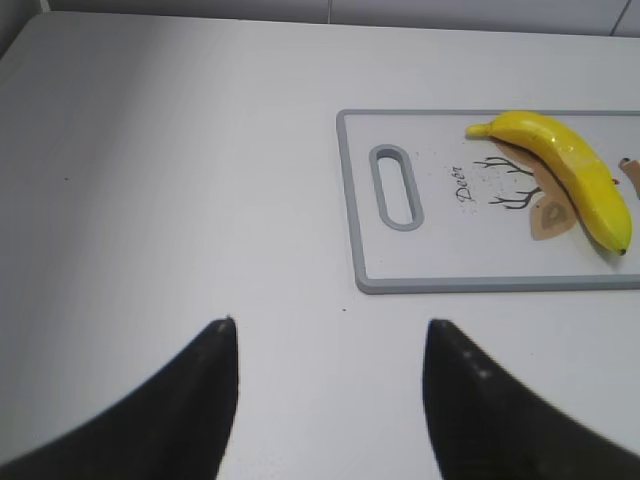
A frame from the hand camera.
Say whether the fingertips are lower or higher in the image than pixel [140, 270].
lower
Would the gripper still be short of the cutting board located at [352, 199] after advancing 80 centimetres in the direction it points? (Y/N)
N
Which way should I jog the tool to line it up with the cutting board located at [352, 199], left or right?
right
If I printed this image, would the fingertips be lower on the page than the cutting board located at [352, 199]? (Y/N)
Y
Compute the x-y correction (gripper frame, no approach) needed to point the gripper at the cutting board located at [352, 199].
2.4 centimetres to the right / 6.3 centimetres down
